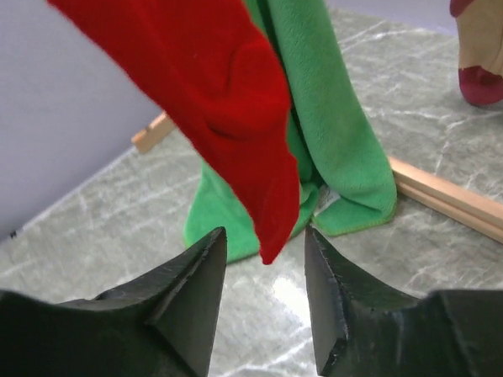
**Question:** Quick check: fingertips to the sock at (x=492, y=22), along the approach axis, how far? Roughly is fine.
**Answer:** 8 in

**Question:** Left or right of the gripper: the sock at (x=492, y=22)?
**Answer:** right

